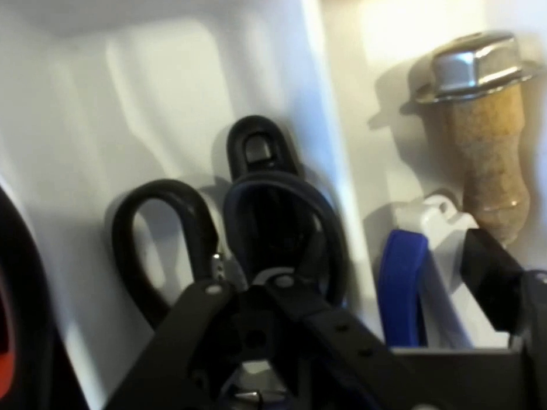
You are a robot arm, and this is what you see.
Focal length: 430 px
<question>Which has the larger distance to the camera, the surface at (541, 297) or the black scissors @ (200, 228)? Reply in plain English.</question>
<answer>That would be the black scissors @ (200, 228).</answer>
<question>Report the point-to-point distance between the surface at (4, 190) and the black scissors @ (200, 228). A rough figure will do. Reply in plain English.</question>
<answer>The distance is about 55 millimetres.</answer>
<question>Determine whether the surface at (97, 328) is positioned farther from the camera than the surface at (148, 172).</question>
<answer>nope</answer>
